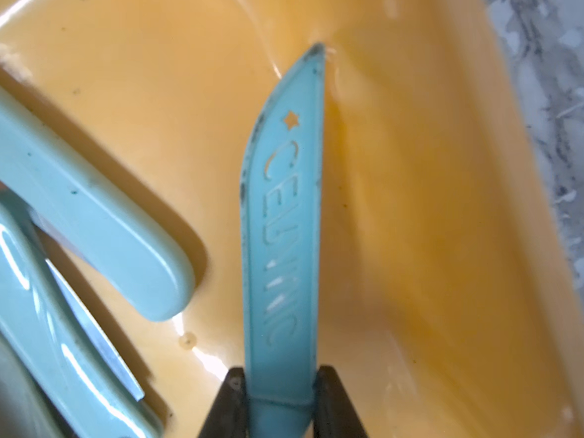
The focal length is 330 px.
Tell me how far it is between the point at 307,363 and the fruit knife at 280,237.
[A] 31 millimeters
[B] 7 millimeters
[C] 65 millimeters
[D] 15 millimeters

[A] 31 millimeters

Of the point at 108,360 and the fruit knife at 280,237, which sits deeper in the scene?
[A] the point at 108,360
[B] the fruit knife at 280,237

[A] the point at 108,360

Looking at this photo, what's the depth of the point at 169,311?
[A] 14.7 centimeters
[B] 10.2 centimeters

[B] 10.2 centimeters

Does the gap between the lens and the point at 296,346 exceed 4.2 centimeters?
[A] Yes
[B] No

[A] Yes

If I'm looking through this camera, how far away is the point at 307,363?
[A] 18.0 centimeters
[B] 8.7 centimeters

[B] 8.7 centimeters

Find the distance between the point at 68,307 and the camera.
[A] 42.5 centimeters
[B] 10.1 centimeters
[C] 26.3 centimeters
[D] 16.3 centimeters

[B] 10.1 centimeters

